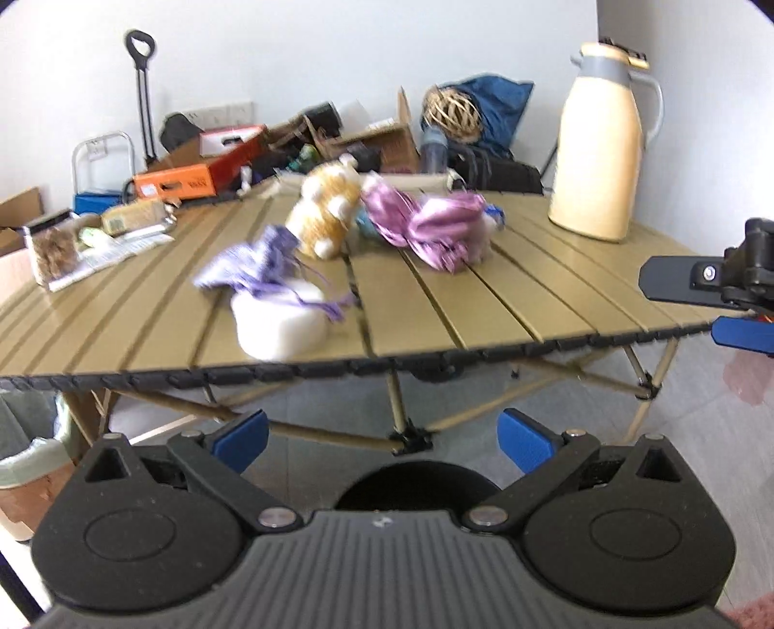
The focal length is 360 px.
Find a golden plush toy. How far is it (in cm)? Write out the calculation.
Position in the image: (324, 213)
Opposite edges: (300, 195), (354, 218)
Apparent size = √((354 - 300)² + (218 - 195)²) = 59 px
Actual size ≈ 5.6 cm
Depth = focal length × actual size / apparent size = 360 × 5.6 / 59 = 34.2 cm
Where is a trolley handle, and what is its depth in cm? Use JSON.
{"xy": [143, 92], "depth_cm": 71.2}
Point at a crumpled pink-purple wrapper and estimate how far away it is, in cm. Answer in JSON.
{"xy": [431, 228], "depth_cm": 32.3}
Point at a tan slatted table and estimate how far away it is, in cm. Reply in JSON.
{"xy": [532, 291], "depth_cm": 31.6}
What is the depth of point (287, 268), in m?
0.239
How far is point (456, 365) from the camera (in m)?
0.236
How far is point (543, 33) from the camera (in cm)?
98.6
